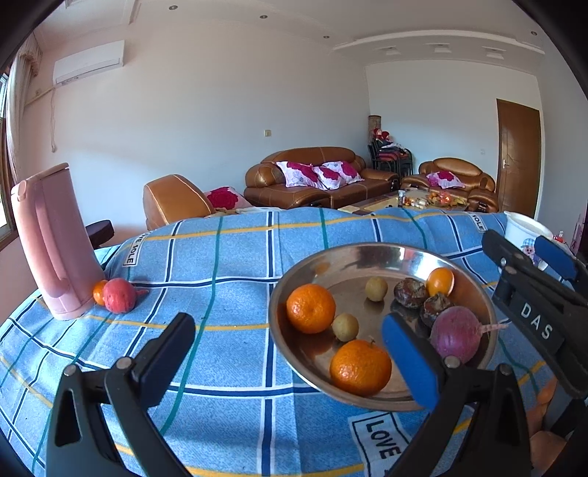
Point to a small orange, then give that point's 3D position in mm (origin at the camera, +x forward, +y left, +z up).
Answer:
(98, 292), at (243, 281, -62)

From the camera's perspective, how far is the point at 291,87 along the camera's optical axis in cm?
256.7

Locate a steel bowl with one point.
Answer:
(294, 352)

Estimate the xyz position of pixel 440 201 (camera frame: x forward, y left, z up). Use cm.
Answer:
(156.3, -129.7, 41.6)

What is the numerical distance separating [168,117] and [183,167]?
59.9 centimetres

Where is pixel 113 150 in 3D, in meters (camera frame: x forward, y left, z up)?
(1.559, 1.719, 0.988)

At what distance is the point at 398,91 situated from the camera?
10.184 ft

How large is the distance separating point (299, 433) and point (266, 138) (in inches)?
116.71

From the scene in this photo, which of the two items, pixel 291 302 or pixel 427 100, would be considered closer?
pixel 291 302

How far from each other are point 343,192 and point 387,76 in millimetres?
3182

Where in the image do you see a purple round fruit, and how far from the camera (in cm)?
(455,334), 13.0 cm

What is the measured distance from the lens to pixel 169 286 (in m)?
0.288

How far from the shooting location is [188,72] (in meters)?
1.715

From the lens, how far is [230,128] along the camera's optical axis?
2286 mm

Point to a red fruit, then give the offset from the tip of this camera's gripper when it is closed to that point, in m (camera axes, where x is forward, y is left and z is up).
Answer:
(119, 294), offset (0.099, 0.218, -0.023)

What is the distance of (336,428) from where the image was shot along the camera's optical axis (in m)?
0.119

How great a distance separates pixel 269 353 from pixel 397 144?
14.836 ft

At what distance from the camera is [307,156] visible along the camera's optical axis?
2.767 meters

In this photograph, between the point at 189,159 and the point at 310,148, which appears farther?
the point at 310,148

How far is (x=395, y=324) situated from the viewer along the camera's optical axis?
0.305 ft

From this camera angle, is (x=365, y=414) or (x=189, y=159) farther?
(x=189, y=159)

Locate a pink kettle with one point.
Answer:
[52, 242]
